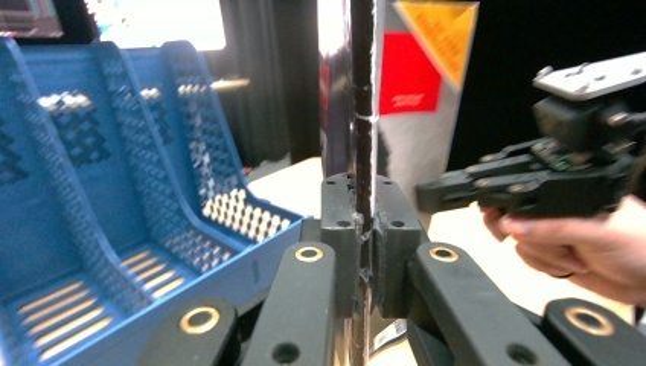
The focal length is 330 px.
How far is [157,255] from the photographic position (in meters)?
0.45

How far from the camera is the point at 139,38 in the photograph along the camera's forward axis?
160.4 centimetres

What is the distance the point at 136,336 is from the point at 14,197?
255mm

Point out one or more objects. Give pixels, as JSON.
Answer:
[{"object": "magazine", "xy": [363, 115]}]

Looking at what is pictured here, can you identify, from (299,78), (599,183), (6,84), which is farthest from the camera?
(299,78)

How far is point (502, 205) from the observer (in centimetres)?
22.9

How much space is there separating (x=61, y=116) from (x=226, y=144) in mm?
181

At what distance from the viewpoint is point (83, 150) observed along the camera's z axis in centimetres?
39.1

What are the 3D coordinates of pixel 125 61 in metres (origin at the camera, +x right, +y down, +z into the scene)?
(-0.200, -0.123, 0.332)

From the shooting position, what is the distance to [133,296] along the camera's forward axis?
0.964ft

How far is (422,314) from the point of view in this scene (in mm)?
74

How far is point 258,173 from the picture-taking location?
103.50 inches

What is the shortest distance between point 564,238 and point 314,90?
1570 millimetres

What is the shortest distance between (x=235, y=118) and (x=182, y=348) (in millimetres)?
2566

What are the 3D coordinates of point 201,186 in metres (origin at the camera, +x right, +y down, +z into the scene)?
(-0.183, 0.005, 0.497)

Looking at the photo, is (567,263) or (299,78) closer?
(567,263)

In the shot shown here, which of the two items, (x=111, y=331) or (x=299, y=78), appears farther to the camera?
(x=299, y=78)

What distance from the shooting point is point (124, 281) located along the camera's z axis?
0.976ft
